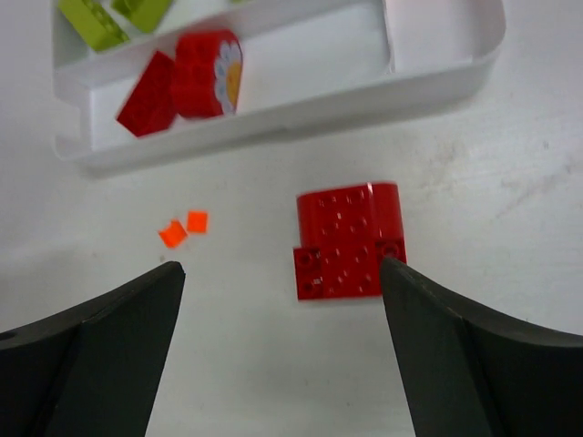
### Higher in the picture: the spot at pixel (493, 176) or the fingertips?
the spot at pixel (493, 176)

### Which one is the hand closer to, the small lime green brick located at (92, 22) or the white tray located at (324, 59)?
white tray

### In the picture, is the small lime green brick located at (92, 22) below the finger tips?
no

